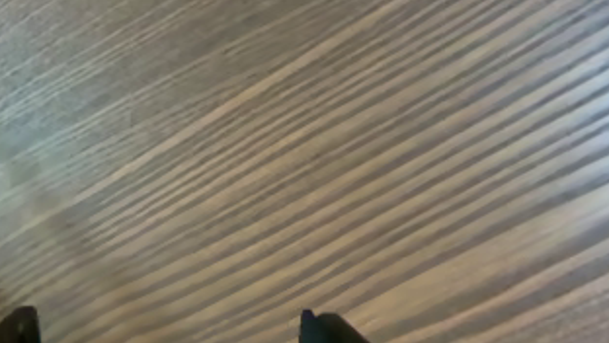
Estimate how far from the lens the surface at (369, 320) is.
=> Looks like 293 millimeters.
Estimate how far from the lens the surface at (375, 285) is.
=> Looks like 287 millimeters.
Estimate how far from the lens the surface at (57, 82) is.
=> Looks like 255 millimeters.
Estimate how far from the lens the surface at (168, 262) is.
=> Looks like 283 millimeters.
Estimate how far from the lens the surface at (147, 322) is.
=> Looks like 293 millimeters.
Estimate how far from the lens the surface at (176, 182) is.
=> Looks like 271 millimeters.
